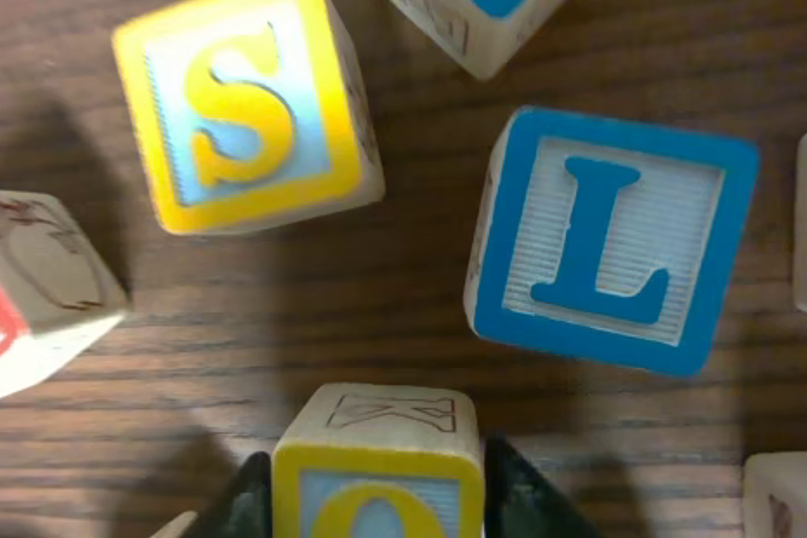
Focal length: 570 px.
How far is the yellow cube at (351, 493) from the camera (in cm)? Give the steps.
Actual span ≈ 2.9 cm
Edges: (273, 493), (483, 493)
Span in pixels = 483 - 273 = 210 px
Depth = focal length · actual span / span in pixels = 570 · 2.9 / 210 = 7.9 cm
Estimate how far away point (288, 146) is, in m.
0.076
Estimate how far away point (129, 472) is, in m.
0.118
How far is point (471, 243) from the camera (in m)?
0.103
